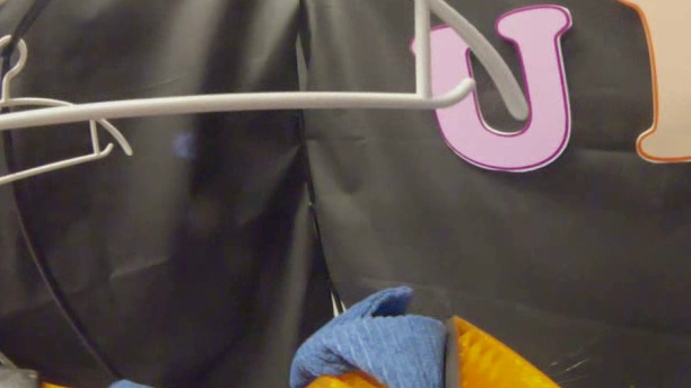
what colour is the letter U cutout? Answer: pale pink-purple with a darker purple outline
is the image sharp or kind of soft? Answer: It's fairly soft, with slight blur and little fine detail.
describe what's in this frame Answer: White hangers in front of a creased black backing with cutout letters on it, and blue and orange-yellow fabric along the bottom.
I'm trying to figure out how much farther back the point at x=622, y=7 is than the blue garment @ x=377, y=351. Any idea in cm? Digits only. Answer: 20.4
